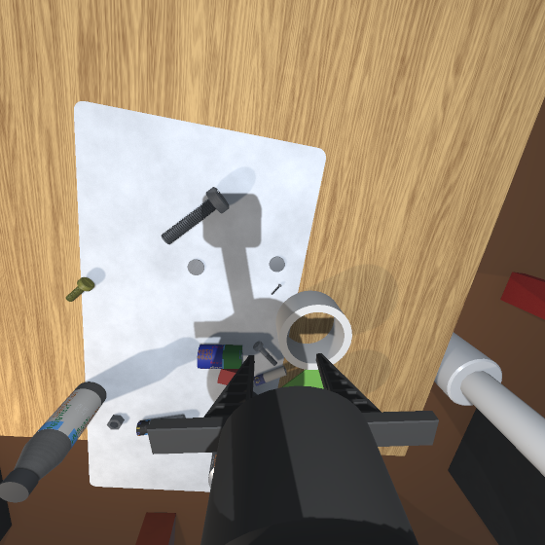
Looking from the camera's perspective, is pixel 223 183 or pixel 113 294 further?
pixel 113 294

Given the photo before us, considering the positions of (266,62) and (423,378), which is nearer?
(266,62)

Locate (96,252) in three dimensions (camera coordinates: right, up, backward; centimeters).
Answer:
(-22.6, 2.6, -34.0)

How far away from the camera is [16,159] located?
0.303 meters

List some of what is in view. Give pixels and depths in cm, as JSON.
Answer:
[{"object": "coin", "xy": [276, 264], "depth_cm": 35.8}, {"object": "battery", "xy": [220, 356], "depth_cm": 36.4}, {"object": "block", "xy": [226, 376], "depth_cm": 39.2}, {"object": "bolt", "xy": [197, 215], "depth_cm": 31.4}]

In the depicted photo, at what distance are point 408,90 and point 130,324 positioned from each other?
18.18 inches

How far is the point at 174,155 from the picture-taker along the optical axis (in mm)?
312

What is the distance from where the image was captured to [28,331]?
1.203 feet

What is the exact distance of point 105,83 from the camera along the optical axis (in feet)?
0.942

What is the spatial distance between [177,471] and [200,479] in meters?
0.044

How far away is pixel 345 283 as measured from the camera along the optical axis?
0.376 meters

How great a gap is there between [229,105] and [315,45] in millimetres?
113

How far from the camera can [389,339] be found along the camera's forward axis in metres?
0.409

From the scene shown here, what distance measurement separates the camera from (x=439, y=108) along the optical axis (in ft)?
1.036

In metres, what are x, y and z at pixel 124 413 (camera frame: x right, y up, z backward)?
(-0.234, -0.222, -0.418)

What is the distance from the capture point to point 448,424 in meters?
1.526

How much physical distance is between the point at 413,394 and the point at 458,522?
2266mm

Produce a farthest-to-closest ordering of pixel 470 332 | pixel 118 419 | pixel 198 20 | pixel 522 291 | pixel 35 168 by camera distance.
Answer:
pixel 470 332
pixel 522 291
pixel 118 419
pixel 35 168
pixel 198 20
